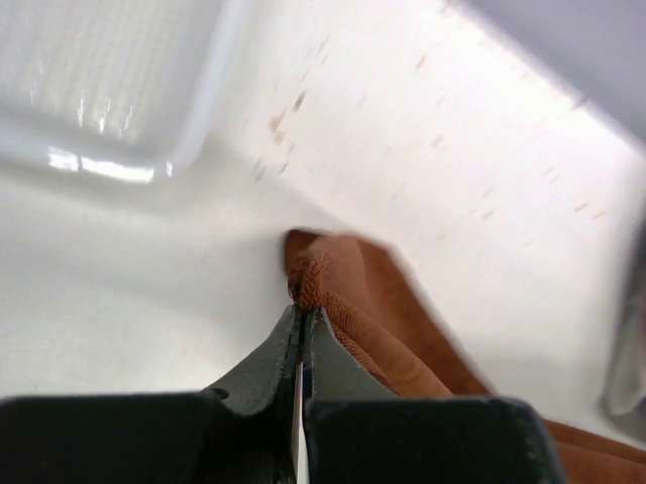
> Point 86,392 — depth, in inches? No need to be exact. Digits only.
12
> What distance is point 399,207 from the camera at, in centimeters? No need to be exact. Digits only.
42
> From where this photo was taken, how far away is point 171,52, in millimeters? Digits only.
333
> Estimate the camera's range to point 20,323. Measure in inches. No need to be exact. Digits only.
12
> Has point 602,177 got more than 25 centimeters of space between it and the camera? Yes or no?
Yes.
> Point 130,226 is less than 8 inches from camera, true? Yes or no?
No.
